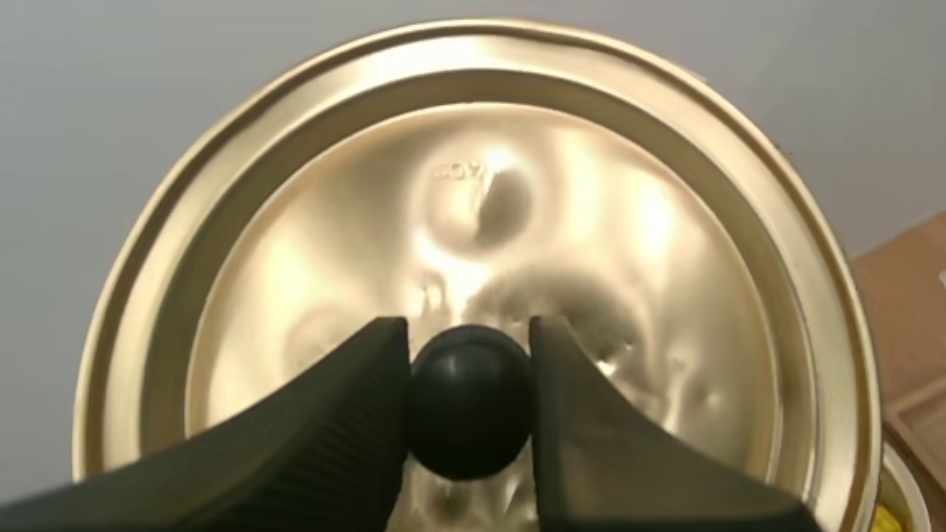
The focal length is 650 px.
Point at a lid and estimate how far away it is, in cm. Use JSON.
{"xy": [487, 172], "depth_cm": 15.2}
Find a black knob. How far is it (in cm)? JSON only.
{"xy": [469, 402], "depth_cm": 11.2}
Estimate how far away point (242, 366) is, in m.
0.15
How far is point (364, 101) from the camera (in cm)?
15.3
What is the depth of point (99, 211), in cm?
39.3
